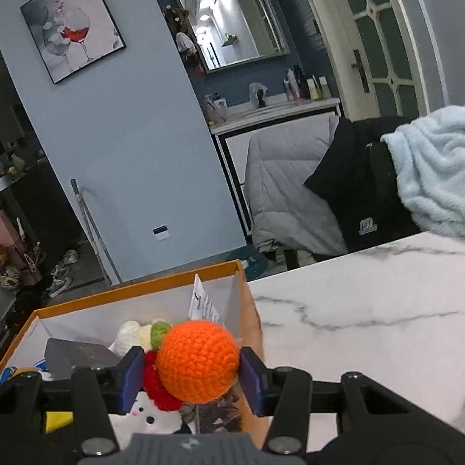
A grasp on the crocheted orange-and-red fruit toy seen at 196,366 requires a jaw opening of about 3.5cm.
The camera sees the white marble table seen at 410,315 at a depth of 32.2cm.
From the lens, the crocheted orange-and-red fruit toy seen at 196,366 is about 12.4cm away.
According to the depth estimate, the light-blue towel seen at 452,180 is 37.8cm from the camera.
